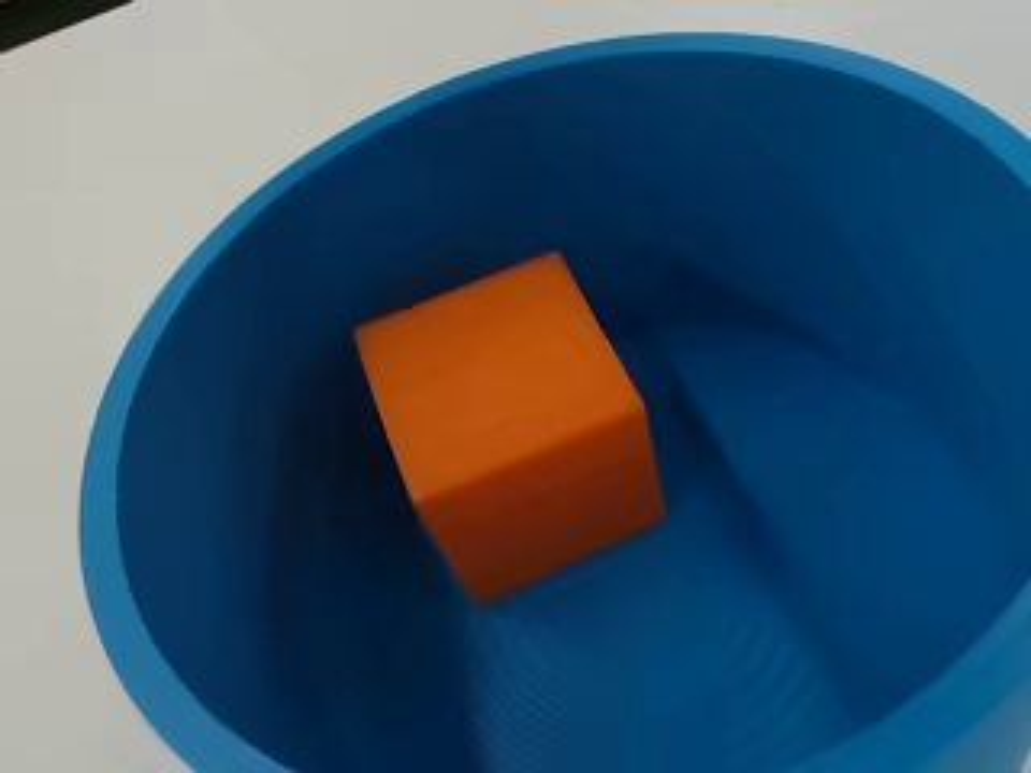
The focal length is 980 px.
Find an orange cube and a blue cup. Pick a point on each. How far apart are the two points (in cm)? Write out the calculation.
Orange cube: pixel (510, 423), depth ~ 20.5 cm
Blue cup: pixel (178, 484), depth ~ 18.5 cm
Difference in the image plane ~ 6.3 cm
Depth difference = 20.5 - 18.5 = 2.0 cm
Total distance = sqrt(difference in the image plane**2 + depth difference**2) = sqrt(6.3**2 + 2.0**2) = 6.6 cm
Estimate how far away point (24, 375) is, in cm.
35.2
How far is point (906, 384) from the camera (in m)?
0.220
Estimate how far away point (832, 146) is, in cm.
20.0
